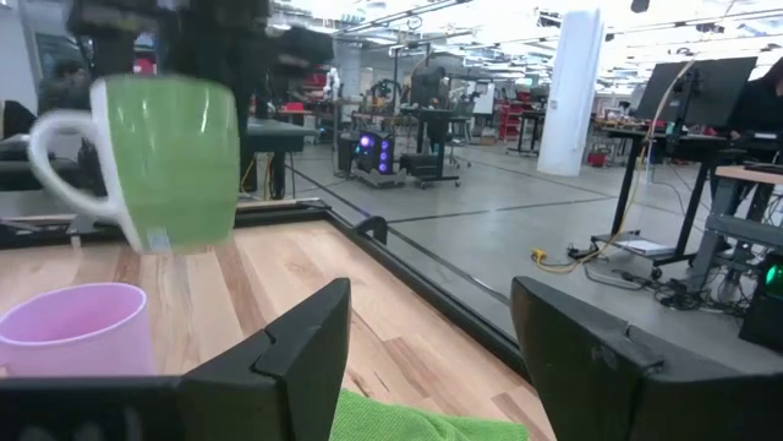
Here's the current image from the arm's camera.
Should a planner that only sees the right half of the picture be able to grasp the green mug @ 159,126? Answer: no
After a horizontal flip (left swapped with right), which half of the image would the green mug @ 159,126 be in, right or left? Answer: right
